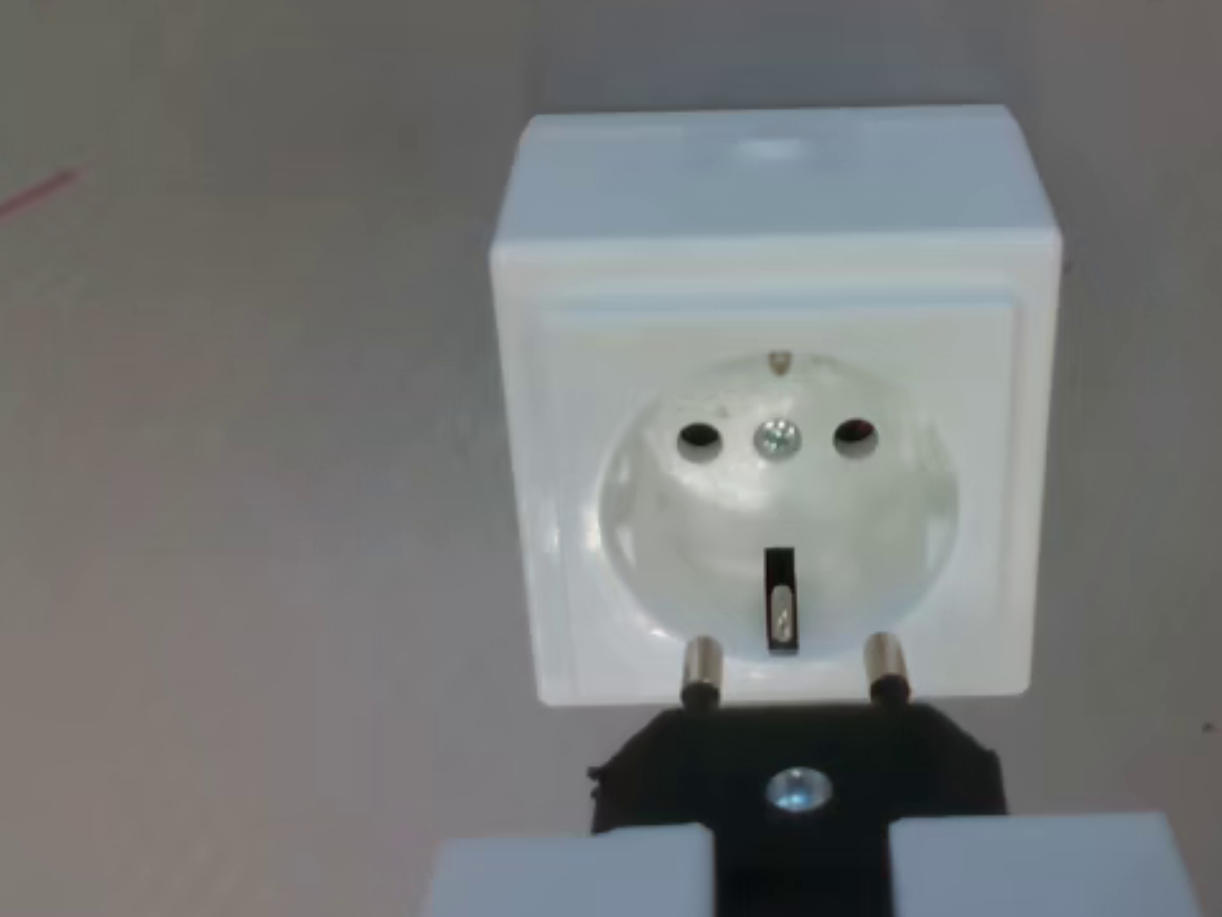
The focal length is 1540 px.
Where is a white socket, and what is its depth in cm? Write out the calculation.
Pixel: (777, 317)
Edge pixels: (508, 411), (1048, 398)
Size in the image = √((1048 − 508)² + (411 − 398)²) = 540 px
Actual size ≈ 5.8 cm
Distance from the camera = focal length × actual size ÷ size in the image = 1540 × 5.8 ÷ 540 = 16.5 cm
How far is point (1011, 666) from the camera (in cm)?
18.3
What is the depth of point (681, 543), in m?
0.187
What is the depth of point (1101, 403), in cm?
22.3
